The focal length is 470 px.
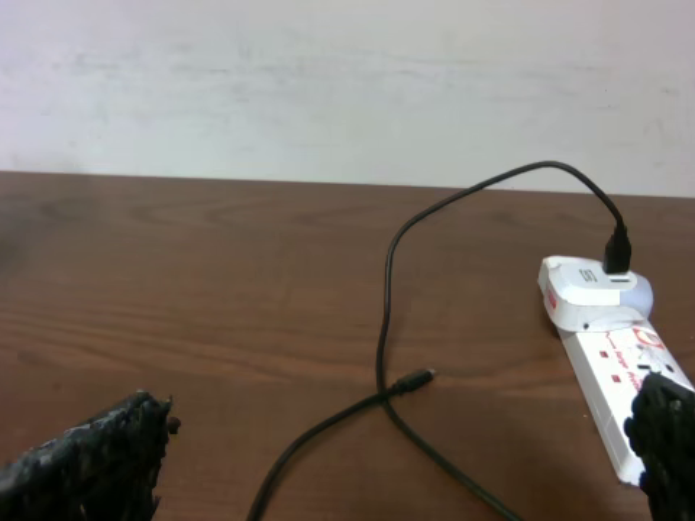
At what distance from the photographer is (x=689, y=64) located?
19.07 inches

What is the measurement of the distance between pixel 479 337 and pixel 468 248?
0.133m

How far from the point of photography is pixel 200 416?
0.305 meters

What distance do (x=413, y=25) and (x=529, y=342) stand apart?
36.5 cm

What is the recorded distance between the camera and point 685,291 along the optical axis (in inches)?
15.37

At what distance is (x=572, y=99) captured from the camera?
521 mm

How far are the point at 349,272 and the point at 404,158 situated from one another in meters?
0.214

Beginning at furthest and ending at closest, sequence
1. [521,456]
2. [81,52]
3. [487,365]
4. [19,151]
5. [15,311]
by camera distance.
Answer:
[19,151] → [81,52] → [15,311] → [487,365] → [521,456]

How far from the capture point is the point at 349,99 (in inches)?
21.94

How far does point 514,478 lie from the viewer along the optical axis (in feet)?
0.839

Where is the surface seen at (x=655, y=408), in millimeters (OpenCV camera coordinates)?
(57, 27, 82)

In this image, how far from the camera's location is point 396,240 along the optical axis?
470 millimetres

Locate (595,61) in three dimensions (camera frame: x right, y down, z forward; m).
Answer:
(0.277, -0.222, 0.499)

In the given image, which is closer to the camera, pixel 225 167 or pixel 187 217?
pixel 187 217

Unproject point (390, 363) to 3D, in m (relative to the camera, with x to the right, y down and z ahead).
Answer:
(0.031, 0.074, 0.336)

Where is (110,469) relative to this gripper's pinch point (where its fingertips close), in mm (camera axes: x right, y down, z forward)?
(-46, 0, -14)

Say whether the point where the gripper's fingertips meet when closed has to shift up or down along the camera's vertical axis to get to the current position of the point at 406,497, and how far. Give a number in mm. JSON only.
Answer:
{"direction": "down", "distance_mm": 93}

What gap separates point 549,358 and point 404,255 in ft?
0.567

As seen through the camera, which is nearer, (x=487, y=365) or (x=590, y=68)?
(x=487, y=365)

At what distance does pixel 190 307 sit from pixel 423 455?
0.750ft

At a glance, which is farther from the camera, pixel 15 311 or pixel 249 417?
pixel 15 311

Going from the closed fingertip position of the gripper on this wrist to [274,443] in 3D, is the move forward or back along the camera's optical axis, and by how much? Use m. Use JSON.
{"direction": "forward", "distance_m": 0.190}

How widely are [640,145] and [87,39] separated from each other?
0.664m

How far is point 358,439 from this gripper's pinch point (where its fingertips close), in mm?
203

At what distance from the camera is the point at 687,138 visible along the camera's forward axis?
1.707 ft

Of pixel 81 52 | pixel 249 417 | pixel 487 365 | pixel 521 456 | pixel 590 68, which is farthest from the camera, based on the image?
pixel 81 52

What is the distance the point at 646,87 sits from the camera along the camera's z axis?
503 millimetres
